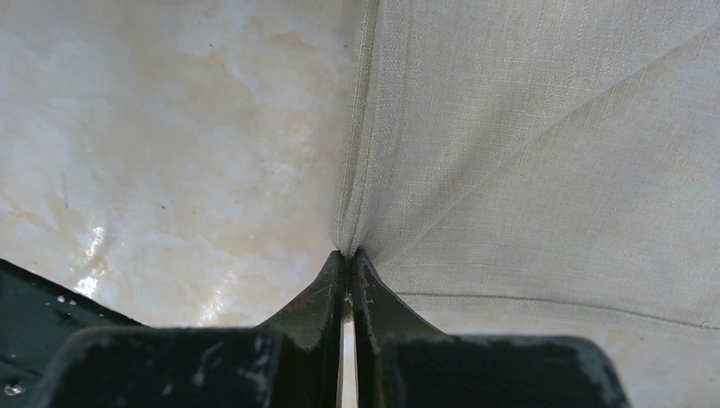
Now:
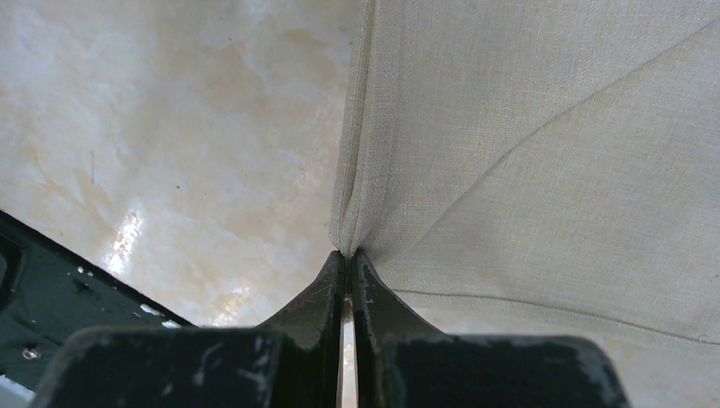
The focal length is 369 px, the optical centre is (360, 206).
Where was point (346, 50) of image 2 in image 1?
[341, 54]
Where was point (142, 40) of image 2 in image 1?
[110, 49]
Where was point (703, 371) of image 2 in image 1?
[703, 355]
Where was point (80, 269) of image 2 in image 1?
[60, 299]
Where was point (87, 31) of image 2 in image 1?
[44, 41]
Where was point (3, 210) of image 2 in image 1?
out of view
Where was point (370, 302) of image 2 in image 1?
on the gripper
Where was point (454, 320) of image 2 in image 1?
[461, 323]
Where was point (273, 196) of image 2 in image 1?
[269, 212]
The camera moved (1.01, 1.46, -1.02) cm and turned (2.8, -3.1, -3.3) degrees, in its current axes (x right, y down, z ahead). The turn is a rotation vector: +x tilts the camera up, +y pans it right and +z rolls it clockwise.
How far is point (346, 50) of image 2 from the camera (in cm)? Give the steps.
In image 1: (341, 54)
Lens distortion: small
With the camera's turn undone = (341, 54) rotated by (-2.8, 3.1, 3.3) degrees = (369, 75)
Disparity in y = 75 - 50 = 25 px
Pixels from centre = 75 - 206 = -131 px
Depth = (focal length · move down - pixels from centre · move ahead) / disparity = (369 · 1.46 - (-131) · (-1.02)) / 25 = (538.74 - 133.62) / 25 = 405.12 / 25 = 16.2 cm
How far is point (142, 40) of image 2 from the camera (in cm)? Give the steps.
In image 1: (110, 49)
Lens distortion: small
With the camera's turn undone = (110, 49) rotated by (-2.8, 3.1, 3.3) degrees = (151, 62)
Disparity in y = 62 - 40 = 22 px
Pixels from centre = 62 - 206 = -144 px
Depth = (focal length · move down - pixels from centre · move ahead) / disparity = (369 · 1.46 - (-144) · (-1.02)) / 22 = (538.74 - 146.88) / 22 = 391.86 / 22 = 17.8 cm
